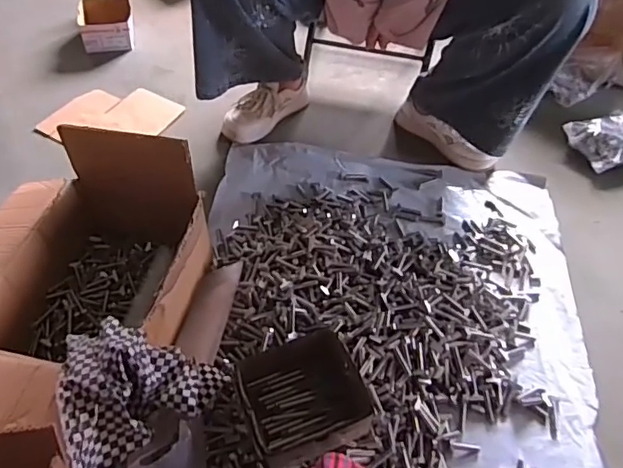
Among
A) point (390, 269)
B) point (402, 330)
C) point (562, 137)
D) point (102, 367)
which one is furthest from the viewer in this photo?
point (562, 137)

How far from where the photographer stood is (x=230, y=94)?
54.17 inches

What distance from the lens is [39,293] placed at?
2.905ft

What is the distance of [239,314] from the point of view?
2.915ft

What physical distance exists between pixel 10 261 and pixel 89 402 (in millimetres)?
309

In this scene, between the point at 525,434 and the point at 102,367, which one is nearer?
the point at 102,367

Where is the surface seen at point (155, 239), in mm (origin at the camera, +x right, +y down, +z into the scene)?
(-299, 10, 1000)

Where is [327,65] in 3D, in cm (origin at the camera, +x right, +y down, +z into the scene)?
(4.4, -47.2, 146.9)

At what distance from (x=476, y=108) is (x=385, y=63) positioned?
0.536m

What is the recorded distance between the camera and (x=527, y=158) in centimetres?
128.0

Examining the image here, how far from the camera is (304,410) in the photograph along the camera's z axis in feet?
2.495

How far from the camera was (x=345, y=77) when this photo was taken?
4.709 ft

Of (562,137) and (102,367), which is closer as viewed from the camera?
(102,367)

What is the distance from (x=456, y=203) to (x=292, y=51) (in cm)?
50.1

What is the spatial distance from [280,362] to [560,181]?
832 millimetres

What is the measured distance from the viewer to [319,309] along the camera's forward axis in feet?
2.915

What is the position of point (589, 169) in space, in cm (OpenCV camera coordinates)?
(64.9, -15.4, 129.6)

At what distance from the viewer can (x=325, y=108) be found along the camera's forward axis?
4.475ft

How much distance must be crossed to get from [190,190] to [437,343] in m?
0.473

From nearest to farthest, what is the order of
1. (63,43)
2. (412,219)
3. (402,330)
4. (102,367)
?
1. (102,367)
2. (402,330)
3. (412,219)
4. (63,43)

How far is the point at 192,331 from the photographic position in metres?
0.882

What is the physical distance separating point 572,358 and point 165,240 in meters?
0.749

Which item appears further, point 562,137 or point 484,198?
point 562,137
